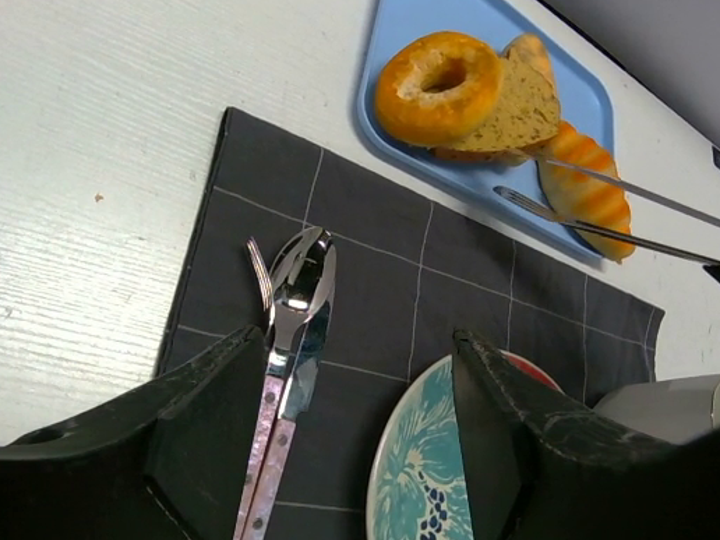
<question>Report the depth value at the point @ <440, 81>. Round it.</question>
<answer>41 centimeters, roughly.</answer>
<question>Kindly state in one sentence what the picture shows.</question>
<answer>The picture shows a table setting with cutlery and a decorated plate on a dark cloth, next to a blue tray of bread, as seen from behind a dark gripper.</answer>
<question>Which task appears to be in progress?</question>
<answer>Setting a table or serving bread.</answer>
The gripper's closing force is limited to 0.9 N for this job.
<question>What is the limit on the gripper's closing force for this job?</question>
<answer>The gripper's closing force is limited to 0.9 N.</answer>
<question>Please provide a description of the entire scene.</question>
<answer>A dark cloth with a pale grid of lines lies on a white surface, with a spoon, a fork and a knife placed together on it beside a patterned teal plate. A blue tray holding several bread items stands behind the cloth, and metal tongs reach in over it from the right. The dark fingers of a gripper are visible at the bottom of the view.</answer>
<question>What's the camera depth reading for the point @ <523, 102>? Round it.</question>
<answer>Roughly 44 centimeters.</answer>
